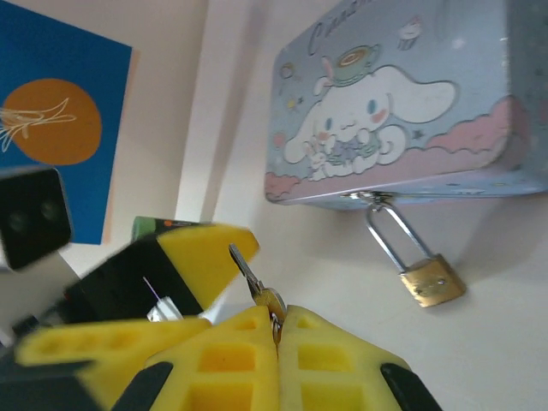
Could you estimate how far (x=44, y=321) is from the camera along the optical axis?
0.158m

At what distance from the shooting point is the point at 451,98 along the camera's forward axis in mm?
145

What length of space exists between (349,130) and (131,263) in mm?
157

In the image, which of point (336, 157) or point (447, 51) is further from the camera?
point (336, 157)

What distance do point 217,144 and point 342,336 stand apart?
520 mm

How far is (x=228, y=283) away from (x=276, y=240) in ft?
0.556

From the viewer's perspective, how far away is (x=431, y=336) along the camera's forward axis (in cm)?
21.3

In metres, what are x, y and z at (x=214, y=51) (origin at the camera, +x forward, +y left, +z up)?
(0.652, 0.113, 0.299)

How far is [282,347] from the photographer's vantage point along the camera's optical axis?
2.72 inches

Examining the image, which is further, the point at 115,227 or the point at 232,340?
the point at 115,227

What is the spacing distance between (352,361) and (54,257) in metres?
0.178

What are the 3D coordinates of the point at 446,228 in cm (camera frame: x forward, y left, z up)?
(21.6, -11.2, -1.5)

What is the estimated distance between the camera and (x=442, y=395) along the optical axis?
203 mm

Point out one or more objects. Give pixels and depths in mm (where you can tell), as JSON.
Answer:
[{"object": "key", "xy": [257, 287]}, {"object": "padlock", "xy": [432, 281], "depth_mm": 200}]

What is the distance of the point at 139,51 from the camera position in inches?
27.97

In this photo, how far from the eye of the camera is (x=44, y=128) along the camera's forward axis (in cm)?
62.6

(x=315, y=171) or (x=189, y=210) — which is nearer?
(x=315, y=171)

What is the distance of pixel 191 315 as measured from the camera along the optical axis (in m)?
0.223
